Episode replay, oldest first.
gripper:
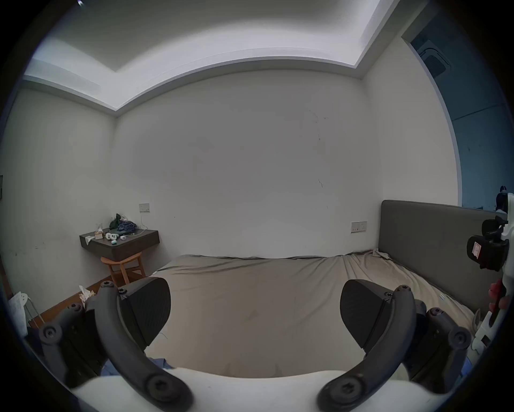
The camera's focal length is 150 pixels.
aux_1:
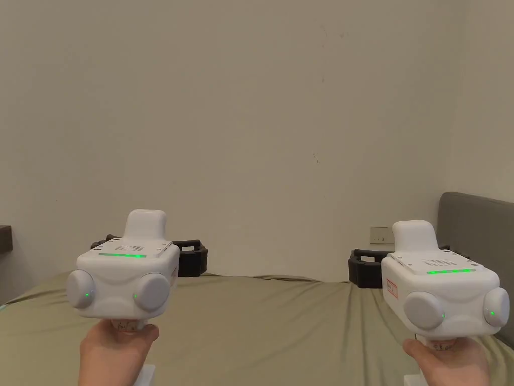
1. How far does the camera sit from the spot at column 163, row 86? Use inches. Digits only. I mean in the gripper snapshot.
45.1
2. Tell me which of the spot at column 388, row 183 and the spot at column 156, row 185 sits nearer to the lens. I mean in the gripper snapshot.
spot at column 388, row 183
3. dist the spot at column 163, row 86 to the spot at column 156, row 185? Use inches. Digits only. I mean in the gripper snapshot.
45.8
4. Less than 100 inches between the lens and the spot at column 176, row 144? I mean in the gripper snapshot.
Yes.
